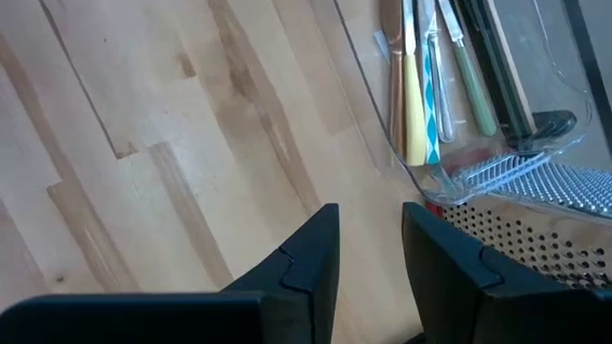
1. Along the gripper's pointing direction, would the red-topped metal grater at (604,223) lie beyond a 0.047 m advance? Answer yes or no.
Yes.
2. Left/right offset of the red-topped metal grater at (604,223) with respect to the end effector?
13.4 cm to the right.
